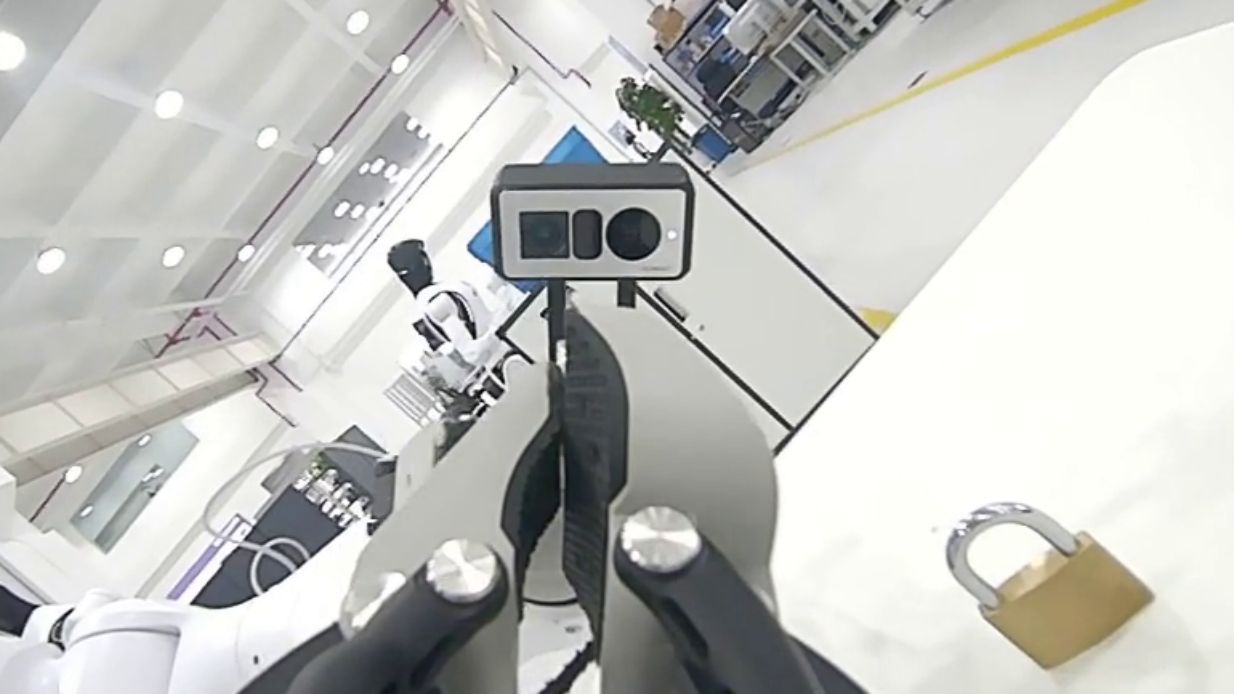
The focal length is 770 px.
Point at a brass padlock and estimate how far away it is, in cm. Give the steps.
Position in the image: (1052, 597)
Edges: (995, 629), (1081, 532)
Span in the image = √((1081 - 995)² + (629 - 532)²) = 130 px
Physical span ≈ 4.4 cm
Depth = focal length × physical span / span in the image = 770 × 4.4 / 130 = 26.1 cm
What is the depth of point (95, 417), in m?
5.687
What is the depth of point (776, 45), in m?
5.187
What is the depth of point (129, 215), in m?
5.026
